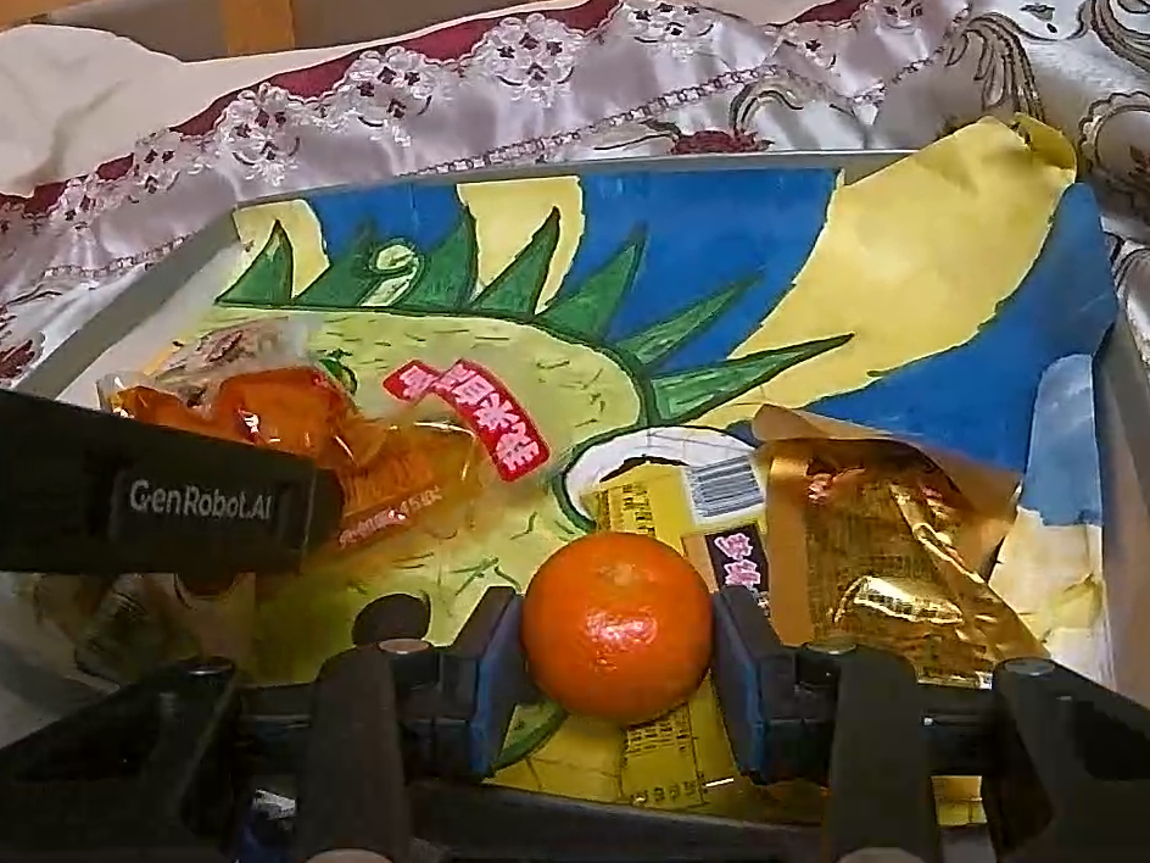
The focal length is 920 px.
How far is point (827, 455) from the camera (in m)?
0.207
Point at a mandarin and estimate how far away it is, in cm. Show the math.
Location: (617, 625)
Edges: (608, 719), (626, 534)
Size in pixels = sqrt((626 - 608)^2 + (719 - 534)^2) = 186 px
Real size ≈ 2.9 cm
Distance = focal length * real size / size in pixels = 920 * 2.9 / 186 = 14.3 cm
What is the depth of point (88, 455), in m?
0.094
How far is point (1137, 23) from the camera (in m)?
0.281
